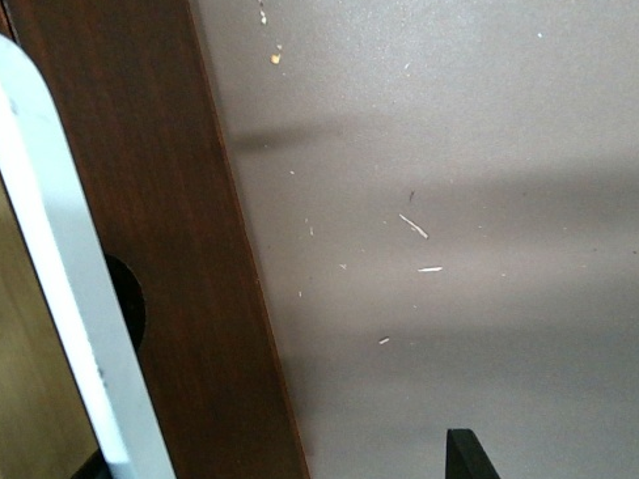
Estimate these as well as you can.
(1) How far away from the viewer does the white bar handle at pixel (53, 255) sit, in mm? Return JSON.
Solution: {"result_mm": 111}
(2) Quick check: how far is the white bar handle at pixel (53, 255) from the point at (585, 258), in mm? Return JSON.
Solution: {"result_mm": 210}
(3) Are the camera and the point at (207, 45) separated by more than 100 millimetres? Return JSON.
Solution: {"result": true}
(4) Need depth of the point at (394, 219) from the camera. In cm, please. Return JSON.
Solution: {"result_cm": 24.5}
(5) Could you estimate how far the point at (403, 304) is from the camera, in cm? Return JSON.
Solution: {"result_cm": 25.6}
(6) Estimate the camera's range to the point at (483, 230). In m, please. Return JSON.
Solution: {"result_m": 0.234}
